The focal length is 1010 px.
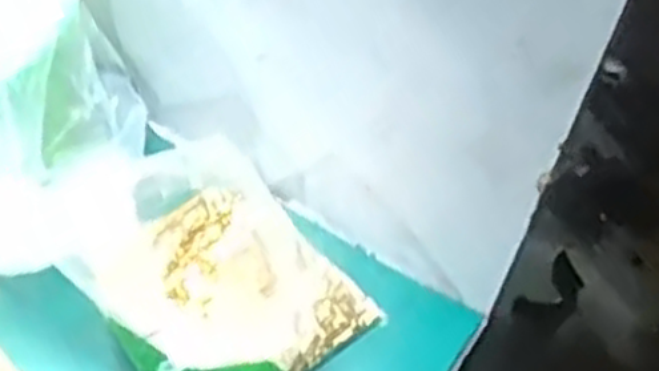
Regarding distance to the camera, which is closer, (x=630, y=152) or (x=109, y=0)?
(x=109, y=0)

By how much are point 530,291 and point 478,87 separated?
717mm

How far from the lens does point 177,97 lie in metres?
0.54

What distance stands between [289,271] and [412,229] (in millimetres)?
64

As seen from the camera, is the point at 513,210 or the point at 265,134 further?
the point at 265,134

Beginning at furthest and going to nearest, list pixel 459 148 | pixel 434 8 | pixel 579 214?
pixel 579 214, pixel 459 148, pixel 434 8

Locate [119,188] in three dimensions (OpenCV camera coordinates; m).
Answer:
(-0.106, 0.001, 0.507)

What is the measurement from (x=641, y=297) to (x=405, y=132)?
79.5 centimetres

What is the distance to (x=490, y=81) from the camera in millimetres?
396

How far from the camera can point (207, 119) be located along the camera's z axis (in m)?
0.53

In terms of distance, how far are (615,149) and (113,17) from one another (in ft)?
2.63

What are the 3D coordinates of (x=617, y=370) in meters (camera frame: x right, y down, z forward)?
(0.304, 0.195, 1.088)

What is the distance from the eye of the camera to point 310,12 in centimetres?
43.0

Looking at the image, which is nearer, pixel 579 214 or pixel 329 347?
pixel 329 347

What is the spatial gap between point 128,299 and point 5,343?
7.4 centimetres

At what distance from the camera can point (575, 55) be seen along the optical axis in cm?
35.9

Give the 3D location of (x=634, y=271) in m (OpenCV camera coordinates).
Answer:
(0.348, 0.098, 1.171)

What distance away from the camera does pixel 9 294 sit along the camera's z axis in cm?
50.8

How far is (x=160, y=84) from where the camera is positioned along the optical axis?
54.0 cm

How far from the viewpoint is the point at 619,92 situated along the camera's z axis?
118.1cm

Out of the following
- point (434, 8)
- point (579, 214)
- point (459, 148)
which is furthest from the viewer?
point (579, 214)

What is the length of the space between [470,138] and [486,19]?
0.07 m

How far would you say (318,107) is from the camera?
477 mm
